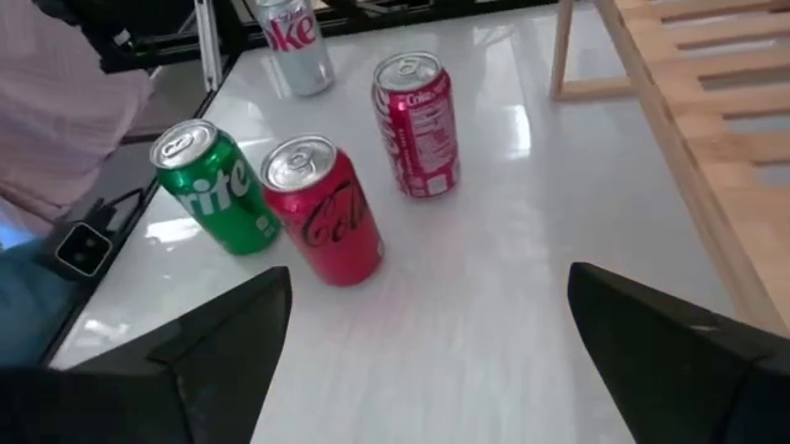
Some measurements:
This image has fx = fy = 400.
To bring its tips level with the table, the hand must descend 19.6 cm.
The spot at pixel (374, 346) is 0.0 cm above the table.
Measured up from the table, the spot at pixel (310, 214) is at 10.4 cm.
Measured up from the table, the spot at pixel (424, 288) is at 0.0 cm.
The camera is 29.2 cm above the table.
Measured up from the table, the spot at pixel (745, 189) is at 16.9 cm.
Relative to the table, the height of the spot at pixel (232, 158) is 10.6 cm.
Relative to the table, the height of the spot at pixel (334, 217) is 9.3 cm.
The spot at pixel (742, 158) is 16.9 cm above the table.
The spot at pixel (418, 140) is 8.0 cm above the table.
